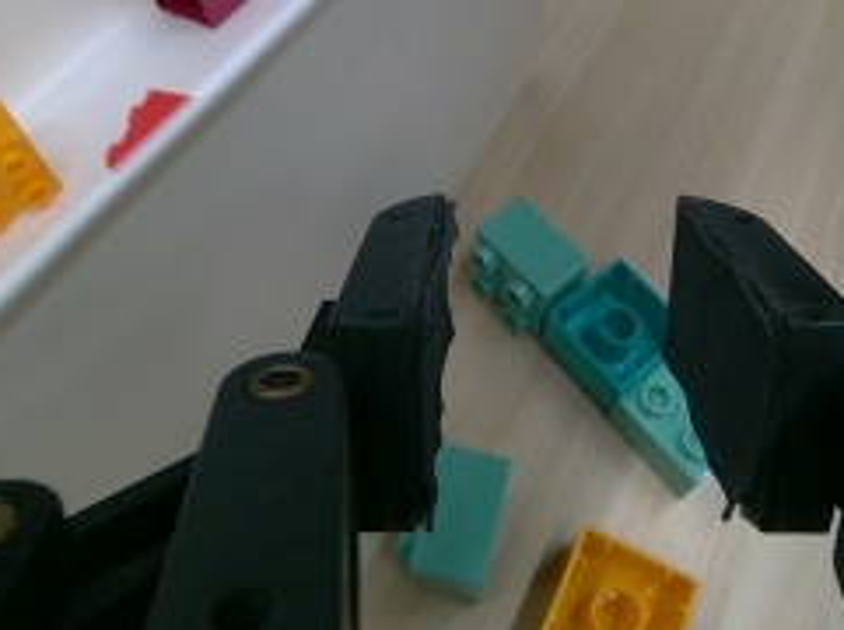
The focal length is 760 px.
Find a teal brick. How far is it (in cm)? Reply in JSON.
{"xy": [450, 554], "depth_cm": 18.3}
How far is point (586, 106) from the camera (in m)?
0.304
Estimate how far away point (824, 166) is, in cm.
29.3
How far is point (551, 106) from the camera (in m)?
0.303
